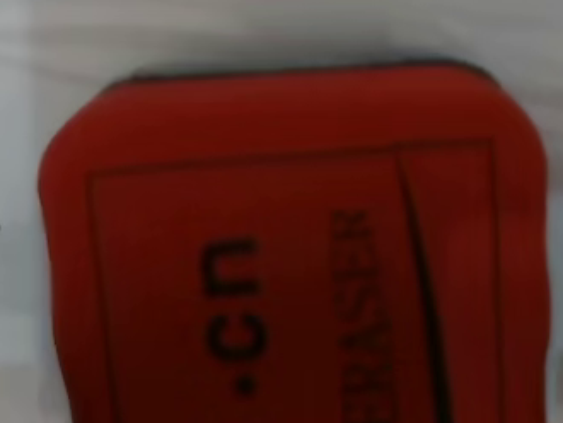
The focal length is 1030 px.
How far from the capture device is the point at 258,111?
116 millimetres

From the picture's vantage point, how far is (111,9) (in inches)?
5.20

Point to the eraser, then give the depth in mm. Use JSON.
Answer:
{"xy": [292, 333], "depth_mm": 118}

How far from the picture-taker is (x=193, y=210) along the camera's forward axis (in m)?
0.116

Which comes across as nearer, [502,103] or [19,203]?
[502,103]

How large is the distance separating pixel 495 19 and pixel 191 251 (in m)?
0.050

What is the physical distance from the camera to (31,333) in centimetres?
14.6

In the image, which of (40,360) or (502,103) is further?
(40,360)

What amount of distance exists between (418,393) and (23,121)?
0.062m

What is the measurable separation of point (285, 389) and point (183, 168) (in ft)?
0.093

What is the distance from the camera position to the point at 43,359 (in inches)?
5.78

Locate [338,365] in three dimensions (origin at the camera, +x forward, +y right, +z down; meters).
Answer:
(0.119, 0.007, 0.018)

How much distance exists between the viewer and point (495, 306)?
0.389 ft

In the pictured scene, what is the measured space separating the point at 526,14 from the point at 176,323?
2.32 inches

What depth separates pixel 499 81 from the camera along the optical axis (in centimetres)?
13.4

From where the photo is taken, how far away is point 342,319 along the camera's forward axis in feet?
0.388

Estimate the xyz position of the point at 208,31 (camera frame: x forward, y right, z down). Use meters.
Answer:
(0.133, -0.009, -0.023)
